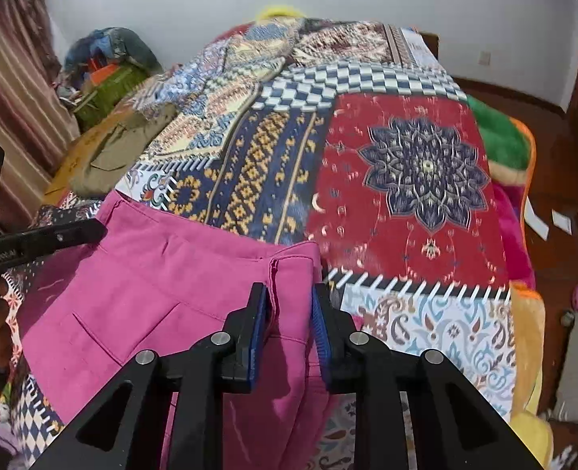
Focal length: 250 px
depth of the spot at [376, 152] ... 192 millimetres
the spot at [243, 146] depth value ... 215 millimetres
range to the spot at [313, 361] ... 110 millimetres
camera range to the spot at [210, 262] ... 145 millimetres
